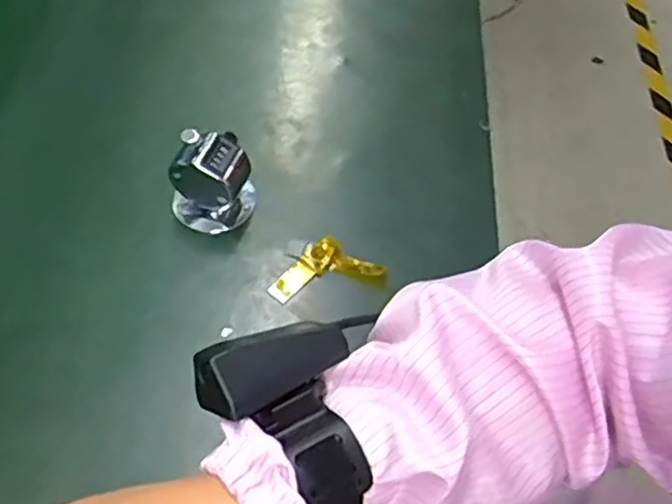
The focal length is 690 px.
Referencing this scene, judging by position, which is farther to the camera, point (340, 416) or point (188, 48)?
point (188, 48)

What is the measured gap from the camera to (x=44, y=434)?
14.75 inches

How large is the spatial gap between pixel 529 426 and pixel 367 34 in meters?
0.35

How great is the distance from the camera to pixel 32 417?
380 millimetres

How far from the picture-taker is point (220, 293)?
1.385 feet

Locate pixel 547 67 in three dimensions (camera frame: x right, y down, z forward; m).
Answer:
(0.518, -0.451, 1.688)

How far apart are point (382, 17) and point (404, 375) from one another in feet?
1.17

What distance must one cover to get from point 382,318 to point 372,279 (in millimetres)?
76

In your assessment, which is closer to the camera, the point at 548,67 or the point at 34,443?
the point at 34,443

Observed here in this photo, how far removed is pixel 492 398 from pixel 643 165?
142.5 centimetres

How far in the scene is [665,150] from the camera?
5.243 ft

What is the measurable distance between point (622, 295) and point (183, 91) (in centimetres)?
35.6

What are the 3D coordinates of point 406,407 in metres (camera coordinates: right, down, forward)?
(0.032, 0.071, 0.316)

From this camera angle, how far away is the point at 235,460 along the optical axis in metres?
0.30

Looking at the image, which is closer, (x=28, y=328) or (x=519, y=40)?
(x=28, y=328)

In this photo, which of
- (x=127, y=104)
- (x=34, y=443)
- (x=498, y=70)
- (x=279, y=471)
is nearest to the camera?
(x=279, y=471)

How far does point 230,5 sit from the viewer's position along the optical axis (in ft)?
1.90

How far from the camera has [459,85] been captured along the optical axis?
53.7cm

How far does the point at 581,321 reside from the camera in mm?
324

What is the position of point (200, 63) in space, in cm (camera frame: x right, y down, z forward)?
(-10.7, -14.9, 54.8)

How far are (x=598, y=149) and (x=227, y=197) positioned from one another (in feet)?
4.59

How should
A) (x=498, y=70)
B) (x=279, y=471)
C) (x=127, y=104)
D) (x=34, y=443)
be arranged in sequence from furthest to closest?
(x=498, y=70), (x=127, y=104), (x=34, y=443), (x=279, y=471)

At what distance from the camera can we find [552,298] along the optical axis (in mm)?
350
